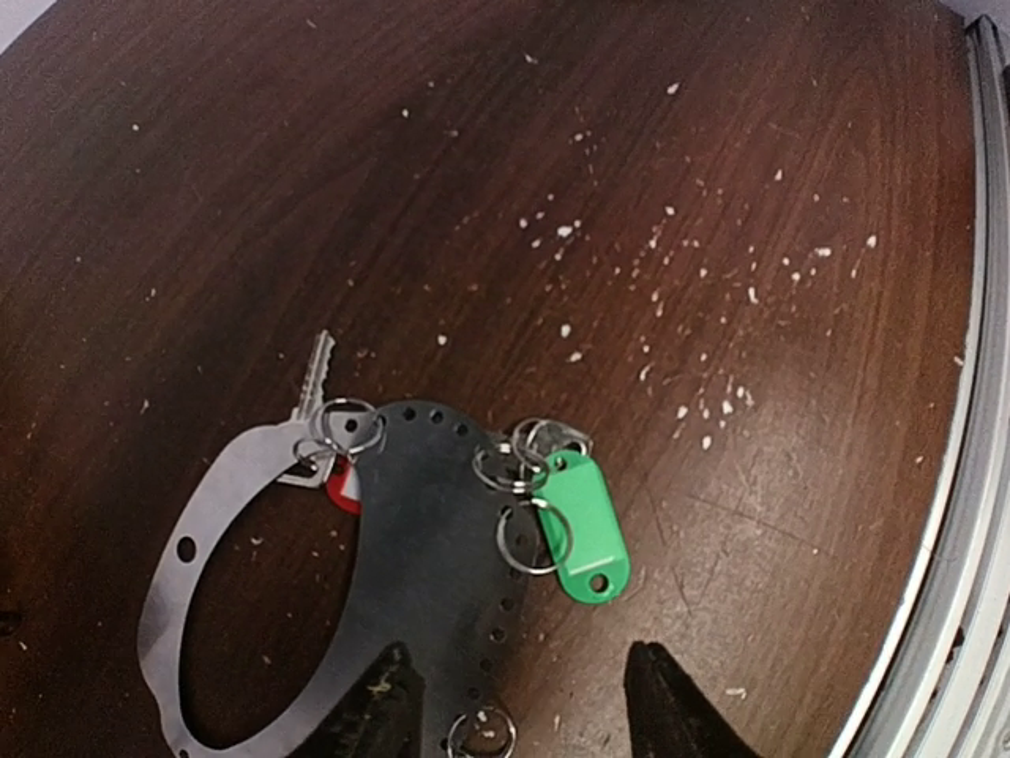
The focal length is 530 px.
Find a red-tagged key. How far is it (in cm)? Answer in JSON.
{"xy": [341, 485], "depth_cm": 16.1}
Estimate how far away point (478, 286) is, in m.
0.18
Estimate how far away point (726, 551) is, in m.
0.16
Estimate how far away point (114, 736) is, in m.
0.13
